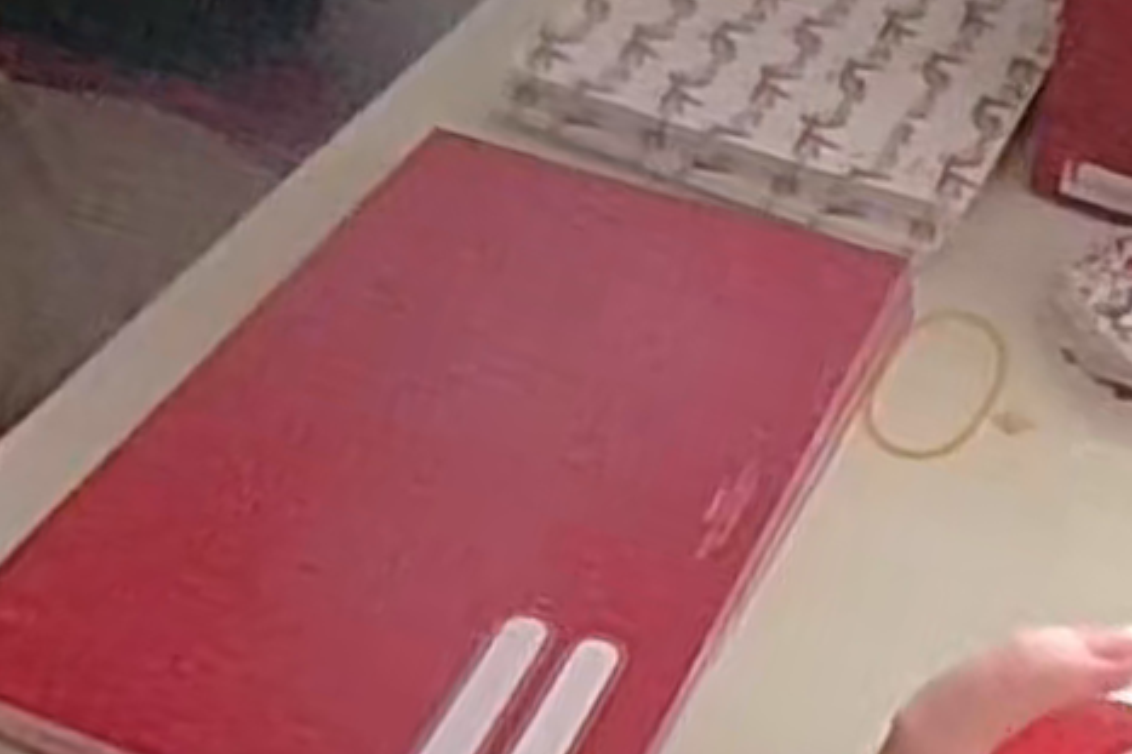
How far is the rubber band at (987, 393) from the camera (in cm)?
60.2
